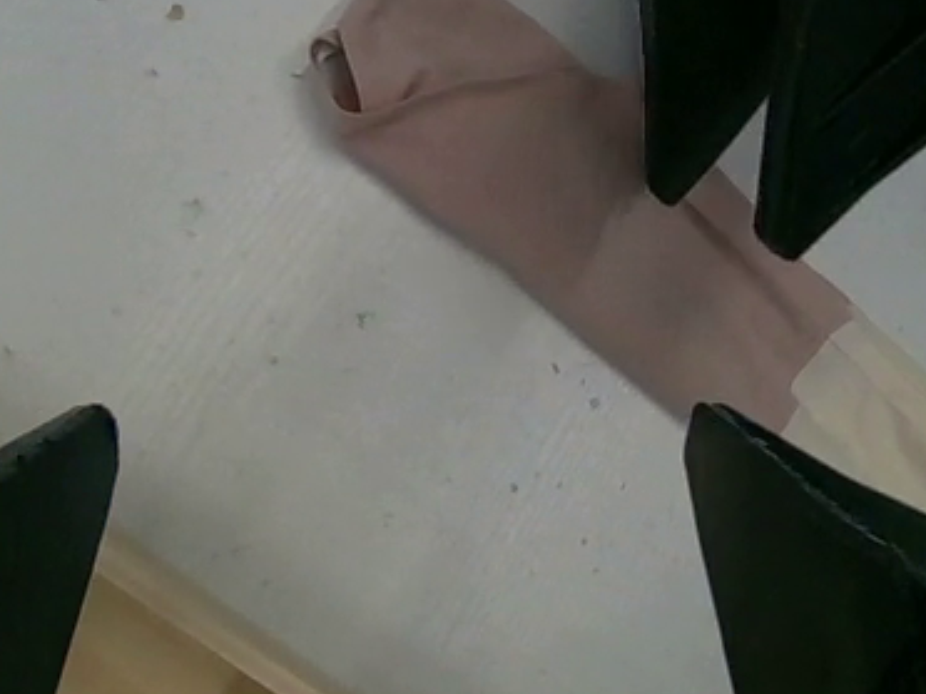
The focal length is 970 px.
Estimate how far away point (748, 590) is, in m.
0.121
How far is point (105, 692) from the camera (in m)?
0.285
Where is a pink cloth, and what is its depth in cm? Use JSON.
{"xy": [466, 105], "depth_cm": 35.4}
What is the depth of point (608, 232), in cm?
35.8
